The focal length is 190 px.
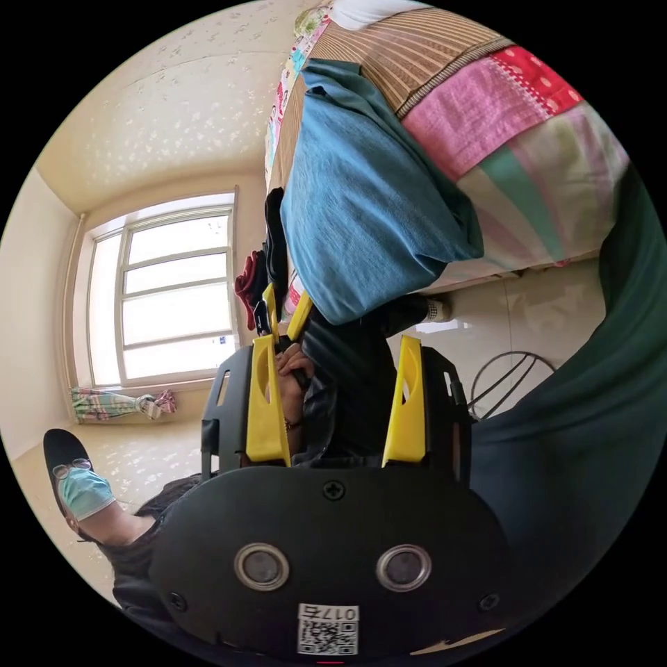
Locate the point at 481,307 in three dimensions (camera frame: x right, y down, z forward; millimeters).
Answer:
(566, -132, 596)

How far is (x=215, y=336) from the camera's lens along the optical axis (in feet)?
5.48

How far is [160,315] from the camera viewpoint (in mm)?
1505

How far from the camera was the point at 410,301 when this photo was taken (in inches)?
25.90

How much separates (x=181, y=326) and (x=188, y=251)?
0.79 metres

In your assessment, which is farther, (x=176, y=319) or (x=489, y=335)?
(x=176, y=319)

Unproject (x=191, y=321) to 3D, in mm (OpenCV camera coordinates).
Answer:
(-1400, -208, 1612)

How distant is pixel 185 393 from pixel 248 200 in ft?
6.43

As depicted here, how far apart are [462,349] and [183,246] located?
99.86 inches

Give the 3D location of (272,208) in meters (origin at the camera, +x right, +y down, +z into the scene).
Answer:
(-0.212, -0.475, 0.571)

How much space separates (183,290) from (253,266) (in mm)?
1361

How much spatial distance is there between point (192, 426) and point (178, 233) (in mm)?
1995

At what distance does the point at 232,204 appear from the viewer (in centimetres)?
160.4

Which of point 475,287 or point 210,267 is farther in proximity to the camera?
point 210,267

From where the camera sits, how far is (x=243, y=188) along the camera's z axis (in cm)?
149.4

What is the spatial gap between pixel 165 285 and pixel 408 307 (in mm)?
2233

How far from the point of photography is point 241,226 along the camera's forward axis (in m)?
1.54

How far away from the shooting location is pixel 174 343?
1.55 meters

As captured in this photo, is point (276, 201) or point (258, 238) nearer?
point (276, 201)

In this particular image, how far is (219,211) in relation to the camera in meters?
1.62

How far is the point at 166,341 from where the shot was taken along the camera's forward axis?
4.982ft
